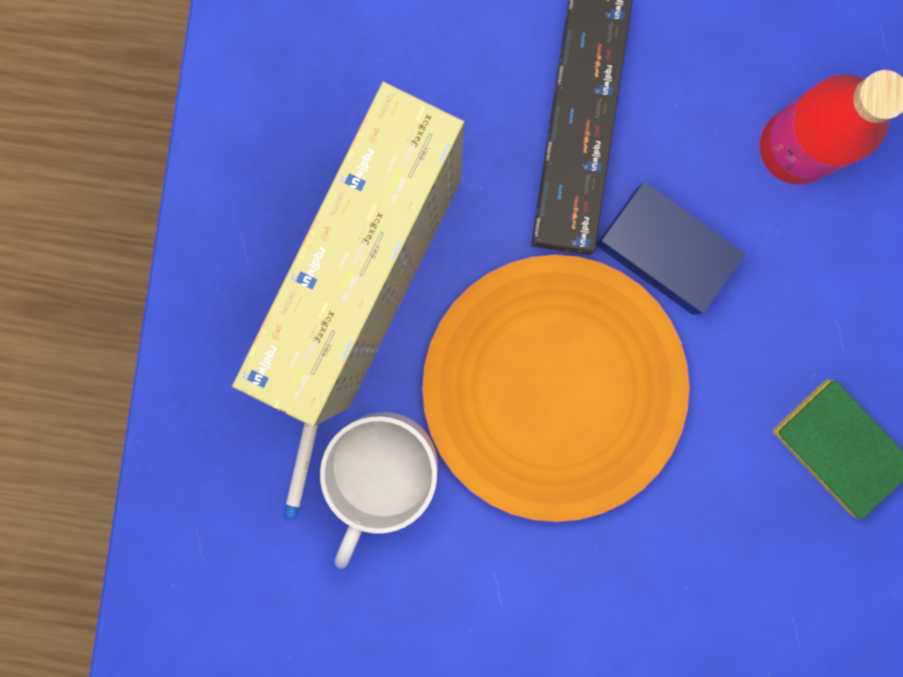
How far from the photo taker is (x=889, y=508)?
3.770 feet

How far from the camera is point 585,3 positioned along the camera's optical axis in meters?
1.113

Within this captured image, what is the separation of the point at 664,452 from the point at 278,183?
36.1 cm

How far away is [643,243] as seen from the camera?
3.613 ft

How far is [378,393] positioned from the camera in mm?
1150

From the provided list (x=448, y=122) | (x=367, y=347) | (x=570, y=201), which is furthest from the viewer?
(x=570, y=201)

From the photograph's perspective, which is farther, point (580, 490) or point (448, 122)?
point (580, 490)

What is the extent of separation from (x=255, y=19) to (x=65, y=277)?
103.4cm

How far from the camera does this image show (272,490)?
1.149m

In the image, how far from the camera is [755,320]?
45.29 inches

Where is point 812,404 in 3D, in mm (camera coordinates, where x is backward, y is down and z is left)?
(-1125, 50, -273)

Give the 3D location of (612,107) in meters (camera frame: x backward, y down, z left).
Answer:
(-1.112, -0.173, -0.120)

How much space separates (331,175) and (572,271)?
201mm

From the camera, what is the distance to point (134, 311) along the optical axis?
209.5 centimetres

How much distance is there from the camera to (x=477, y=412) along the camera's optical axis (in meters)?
1.144

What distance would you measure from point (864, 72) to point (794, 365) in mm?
233
